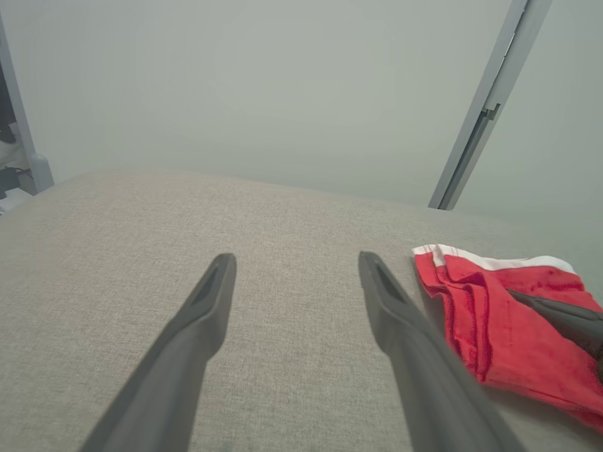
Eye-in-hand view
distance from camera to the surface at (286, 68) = 62.1 cm
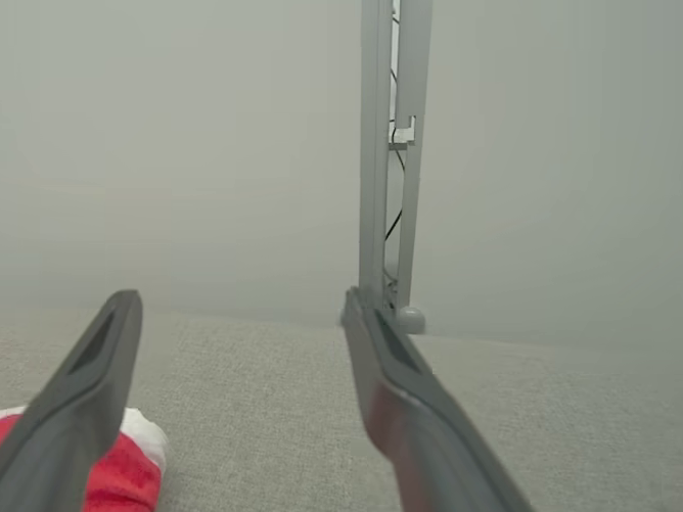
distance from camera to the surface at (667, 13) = 58.0 cm
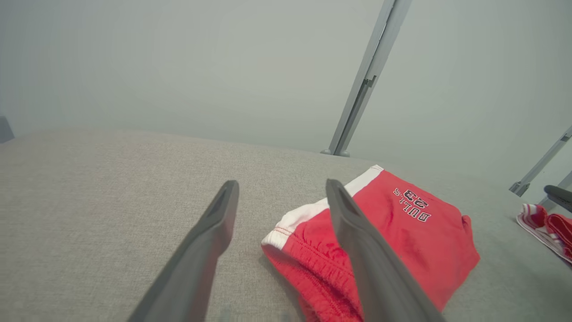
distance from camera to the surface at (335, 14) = 54.0 cm
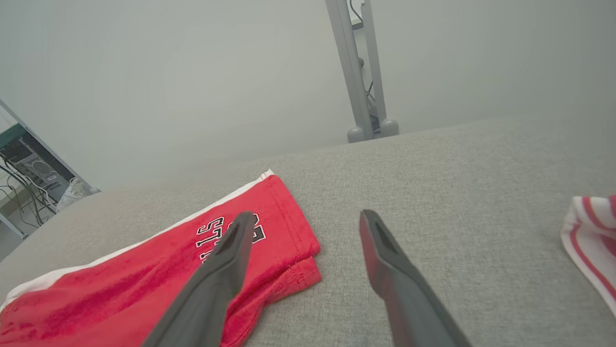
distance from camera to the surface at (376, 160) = 29.5 cm
